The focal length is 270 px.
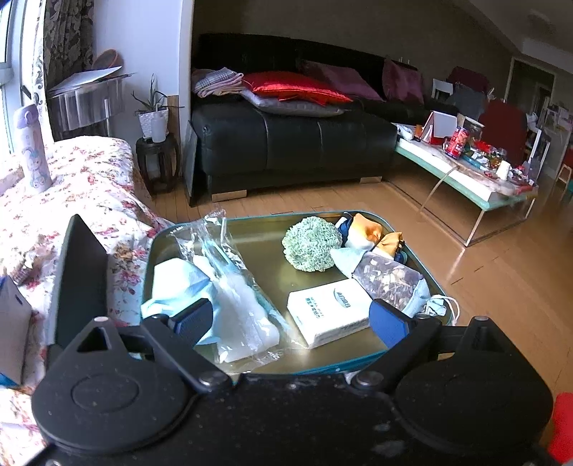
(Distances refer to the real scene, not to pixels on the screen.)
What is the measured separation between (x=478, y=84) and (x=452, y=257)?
3100 millimetres

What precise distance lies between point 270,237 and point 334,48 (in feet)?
8.295

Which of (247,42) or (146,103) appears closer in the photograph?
(146,103)

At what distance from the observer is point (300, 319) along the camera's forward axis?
0.222 m

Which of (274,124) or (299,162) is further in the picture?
(299,162)

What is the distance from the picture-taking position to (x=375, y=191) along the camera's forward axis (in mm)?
1312

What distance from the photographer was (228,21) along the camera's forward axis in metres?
1.680

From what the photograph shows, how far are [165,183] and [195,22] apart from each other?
1.615 m

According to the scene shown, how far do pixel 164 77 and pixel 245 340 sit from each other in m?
1.206

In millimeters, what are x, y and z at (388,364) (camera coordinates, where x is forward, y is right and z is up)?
(61, 24, -33)

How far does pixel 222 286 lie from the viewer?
0.228 m

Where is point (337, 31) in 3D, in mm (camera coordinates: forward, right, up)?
(2070, 441, 2041)

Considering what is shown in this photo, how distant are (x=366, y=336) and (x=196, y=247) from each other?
0.645 feet

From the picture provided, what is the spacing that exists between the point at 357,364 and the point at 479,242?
3.962ft

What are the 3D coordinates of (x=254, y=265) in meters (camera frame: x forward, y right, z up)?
(0.296, -0.044, -0.032)

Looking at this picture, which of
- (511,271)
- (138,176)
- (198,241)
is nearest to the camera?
(198,241)

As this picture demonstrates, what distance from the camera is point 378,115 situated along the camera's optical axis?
6.118 ft

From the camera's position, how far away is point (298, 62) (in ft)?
6.513

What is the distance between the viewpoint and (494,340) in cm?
6.6

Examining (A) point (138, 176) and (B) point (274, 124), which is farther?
(B) point (274, 124)

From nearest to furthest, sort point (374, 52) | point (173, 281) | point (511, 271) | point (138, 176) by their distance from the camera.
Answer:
point (173, 281) < point (138, 176) < point (511, 271) < point (374, 52)

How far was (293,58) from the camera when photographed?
1985 millimetres

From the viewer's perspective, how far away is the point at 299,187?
1.236 metres
